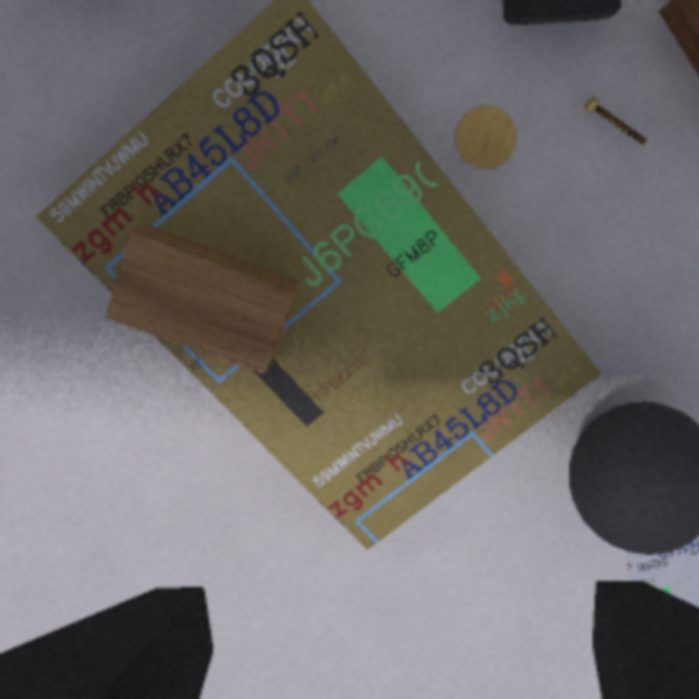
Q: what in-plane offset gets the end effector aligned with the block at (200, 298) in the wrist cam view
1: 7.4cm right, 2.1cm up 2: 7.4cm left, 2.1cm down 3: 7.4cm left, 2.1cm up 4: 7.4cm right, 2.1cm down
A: 3
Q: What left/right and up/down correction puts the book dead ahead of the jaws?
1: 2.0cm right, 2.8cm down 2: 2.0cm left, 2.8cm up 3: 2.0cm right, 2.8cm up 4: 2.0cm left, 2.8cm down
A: 2
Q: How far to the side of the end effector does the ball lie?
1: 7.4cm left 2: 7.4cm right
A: 2
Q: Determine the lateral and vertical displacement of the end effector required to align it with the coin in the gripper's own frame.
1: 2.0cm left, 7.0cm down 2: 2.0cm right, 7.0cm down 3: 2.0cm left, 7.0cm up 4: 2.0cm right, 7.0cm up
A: 4
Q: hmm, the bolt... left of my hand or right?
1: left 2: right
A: 2
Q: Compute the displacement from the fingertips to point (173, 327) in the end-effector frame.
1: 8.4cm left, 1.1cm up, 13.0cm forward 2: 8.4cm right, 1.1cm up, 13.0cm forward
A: 1
